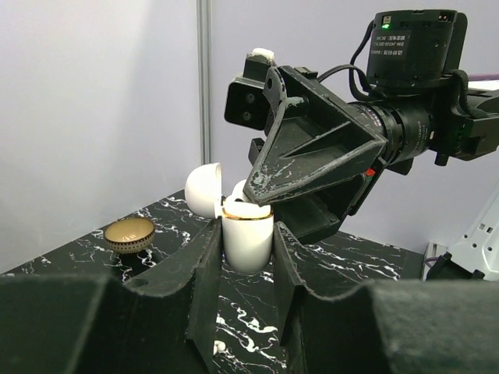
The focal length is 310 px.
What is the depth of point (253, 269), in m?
0.13
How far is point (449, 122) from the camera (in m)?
0.25
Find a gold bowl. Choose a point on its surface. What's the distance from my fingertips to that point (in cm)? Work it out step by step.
Where the fingertips would meet: at (246, 229), depth: about 14.9 cm
Gold bowl: at (129, 235), depth: about 70.9 cm
Forward = object depth - fingertip depth = 70.9 - 14.9 = 56.0 cm
Right of the fingertips: about -28.3 cm
Down from the fingertips: about 8.8 cm
Total distance = sqrt(forward^2 + right^2 + down^2) = sqrt(56.0^2 + (-28.3)^2 + 8.8^2) = 63.4 cm
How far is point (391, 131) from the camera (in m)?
0.22
